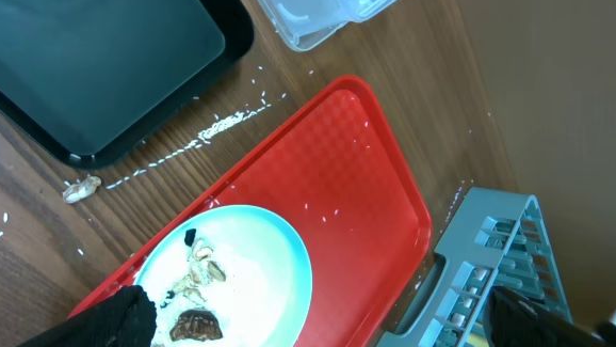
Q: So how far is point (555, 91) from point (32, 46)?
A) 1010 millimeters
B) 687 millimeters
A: B
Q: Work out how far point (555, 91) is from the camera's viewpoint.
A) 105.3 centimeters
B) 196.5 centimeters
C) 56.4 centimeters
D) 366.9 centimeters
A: C
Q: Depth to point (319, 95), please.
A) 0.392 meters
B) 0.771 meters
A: A
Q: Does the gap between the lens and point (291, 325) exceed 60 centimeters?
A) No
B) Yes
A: A
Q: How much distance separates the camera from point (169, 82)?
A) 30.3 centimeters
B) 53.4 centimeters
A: A
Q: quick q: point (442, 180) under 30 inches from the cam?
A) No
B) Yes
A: B
